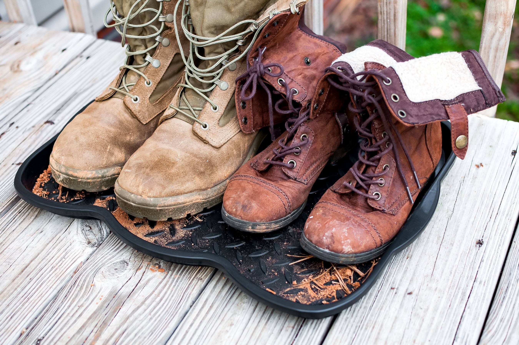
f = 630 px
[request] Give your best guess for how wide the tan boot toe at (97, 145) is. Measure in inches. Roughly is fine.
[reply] 4 in
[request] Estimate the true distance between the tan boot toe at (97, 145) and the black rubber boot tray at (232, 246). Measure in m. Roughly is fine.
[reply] 0.25 m
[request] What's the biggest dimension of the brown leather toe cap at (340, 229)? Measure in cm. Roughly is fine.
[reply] 10 cm
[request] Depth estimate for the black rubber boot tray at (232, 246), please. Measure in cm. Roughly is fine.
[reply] 86 cm
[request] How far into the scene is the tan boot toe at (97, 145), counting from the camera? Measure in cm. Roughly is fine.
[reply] 92 cm
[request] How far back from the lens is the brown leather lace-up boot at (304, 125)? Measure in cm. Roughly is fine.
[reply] 88 cm
